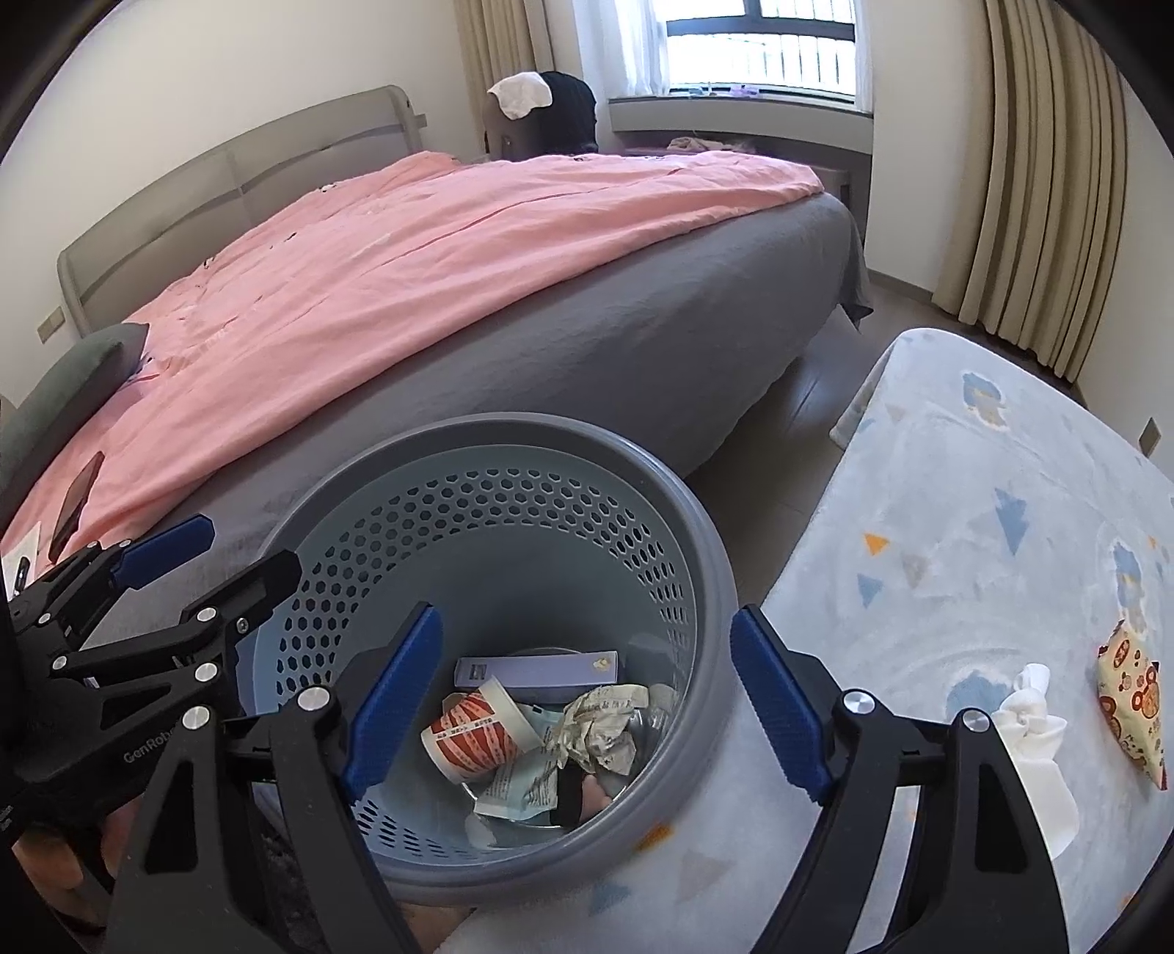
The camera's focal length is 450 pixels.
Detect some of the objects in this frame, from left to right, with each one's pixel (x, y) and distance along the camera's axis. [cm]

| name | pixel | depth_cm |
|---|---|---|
| pink blanket | [352, 279] | 34.9 |
| red striped paper cup | [486, 731] | 29.5 |
| purple box | [558, 679] | 36.0 |
| crumpled paper | [592, 732] | 31.8 |
| gray bed | [664, 346] | 43.2 |

